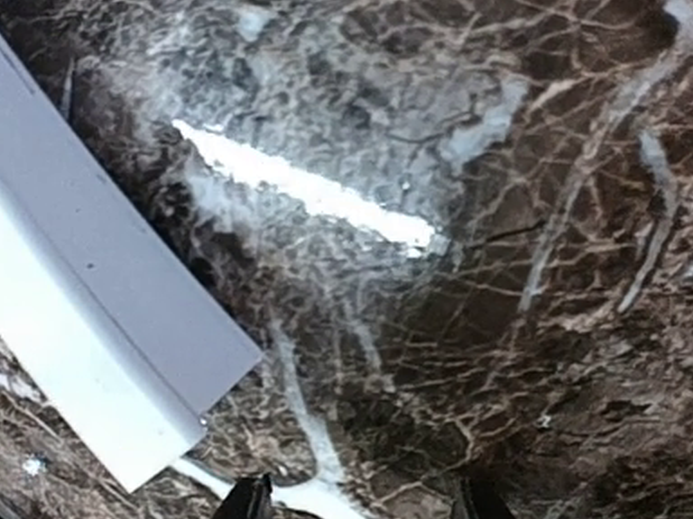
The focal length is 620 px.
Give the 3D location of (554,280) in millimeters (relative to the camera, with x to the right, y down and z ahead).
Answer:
(29, 3, 84)

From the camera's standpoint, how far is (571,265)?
0.271 ft

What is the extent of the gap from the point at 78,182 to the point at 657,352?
0.319 ft

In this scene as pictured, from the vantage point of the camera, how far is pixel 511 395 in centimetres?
9.4

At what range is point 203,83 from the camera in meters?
0.094

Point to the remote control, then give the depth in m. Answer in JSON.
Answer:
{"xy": [2, 173], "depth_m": 0.091}

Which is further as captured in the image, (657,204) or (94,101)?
(94,101)

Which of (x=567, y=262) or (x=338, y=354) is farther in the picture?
(x=338, y=354)

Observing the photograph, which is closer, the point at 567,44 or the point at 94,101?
the point at 567,44

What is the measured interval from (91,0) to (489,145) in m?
0.074

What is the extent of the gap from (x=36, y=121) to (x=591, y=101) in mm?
92

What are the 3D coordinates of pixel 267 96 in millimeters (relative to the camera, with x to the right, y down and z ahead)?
(-12, -25, 91)

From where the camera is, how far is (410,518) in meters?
0.114

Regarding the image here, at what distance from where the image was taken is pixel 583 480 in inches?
3.77

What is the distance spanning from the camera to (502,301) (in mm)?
89

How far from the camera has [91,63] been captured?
0.335 feet

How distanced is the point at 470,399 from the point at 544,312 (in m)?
0.020

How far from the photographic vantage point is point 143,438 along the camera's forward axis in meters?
0.093
